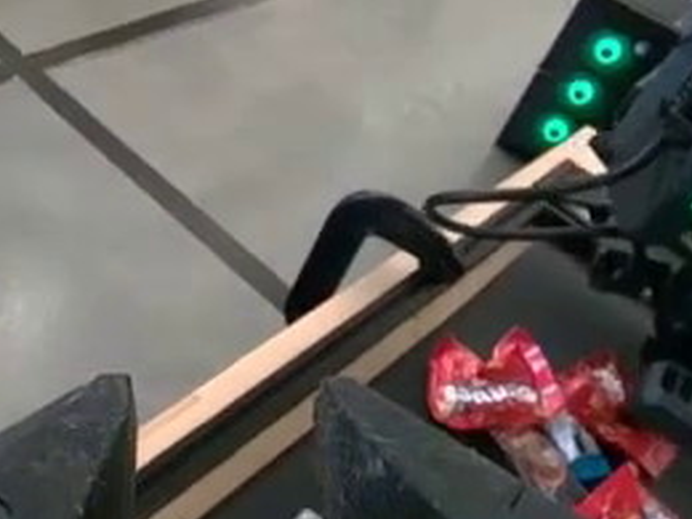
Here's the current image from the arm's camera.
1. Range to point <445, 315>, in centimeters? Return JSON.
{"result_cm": 62.4}
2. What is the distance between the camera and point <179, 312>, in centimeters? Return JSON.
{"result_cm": 170.8}
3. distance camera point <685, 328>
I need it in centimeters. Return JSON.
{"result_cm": 52.7}
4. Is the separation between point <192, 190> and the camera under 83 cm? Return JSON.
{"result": false}
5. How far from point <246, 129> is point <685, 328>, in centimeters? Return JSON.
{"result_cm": 179.2}
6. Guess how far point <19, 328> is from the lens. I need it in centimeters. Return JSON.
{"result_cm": 153.8}
